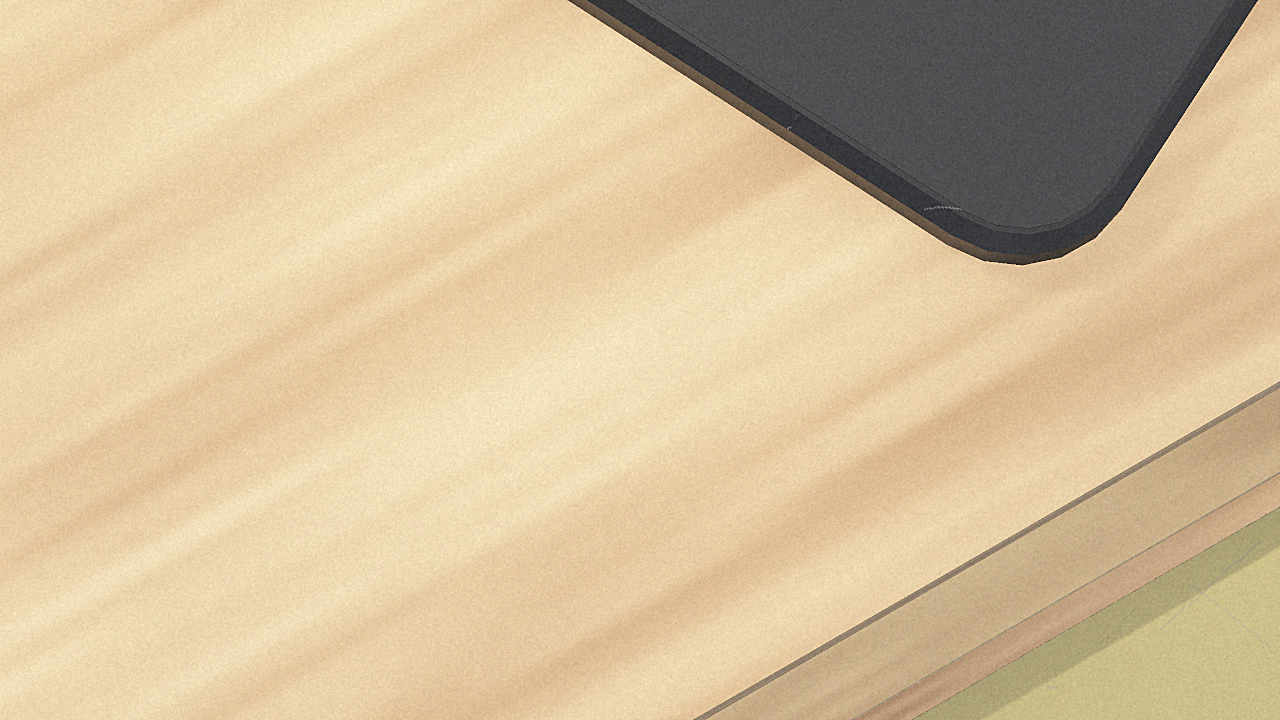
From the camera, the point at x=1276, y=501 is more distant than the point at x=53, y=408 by 56.8 cm.
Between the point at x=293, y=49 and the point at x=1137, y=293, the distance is 7.4 cm.
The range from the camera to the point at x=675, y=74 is 35.9 cm.
